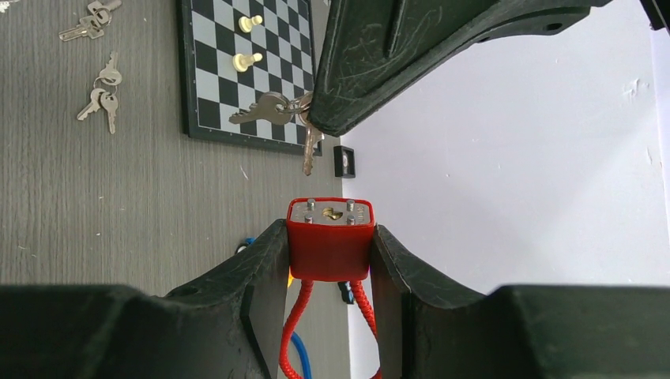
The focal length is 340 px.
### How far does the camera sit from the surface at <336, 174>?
That's 77.1cm.

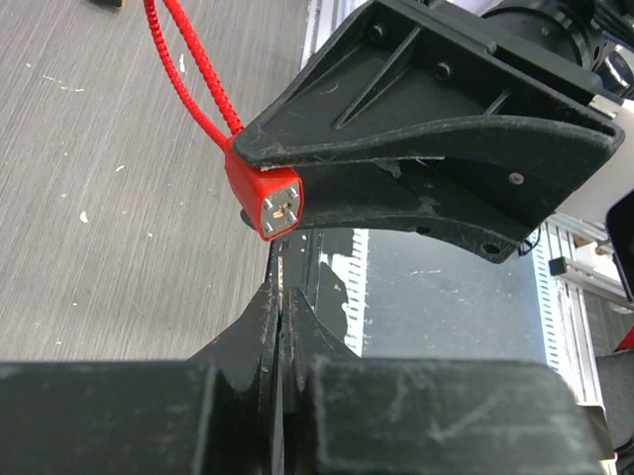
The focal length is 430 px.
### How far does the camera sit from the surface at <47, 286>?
That's 35.2cm.

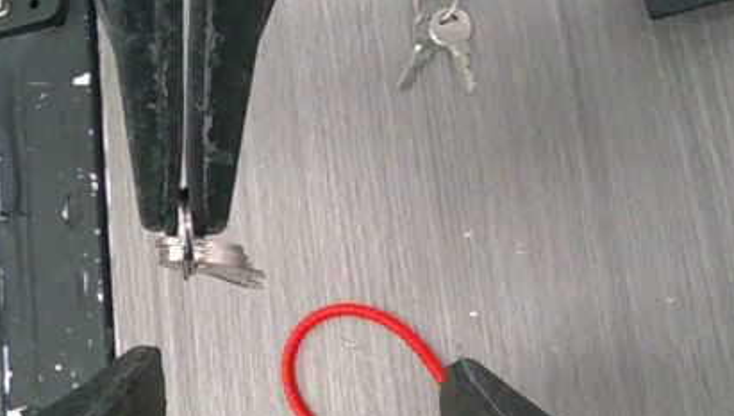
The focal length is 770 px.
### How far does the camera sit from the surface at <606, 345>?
That's 31.9cm.

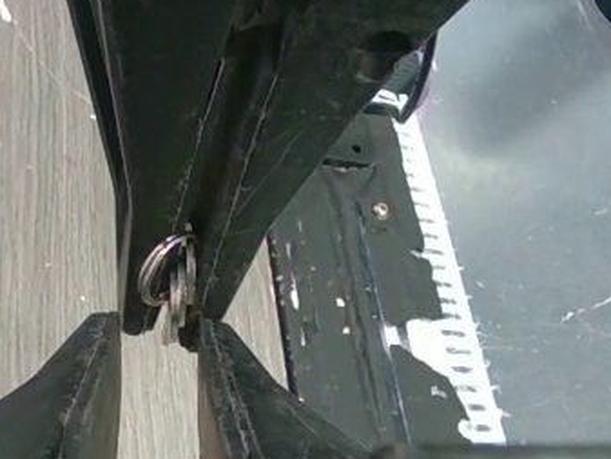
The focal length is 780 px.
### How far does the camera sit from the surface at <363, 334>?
That's 44.3cm.

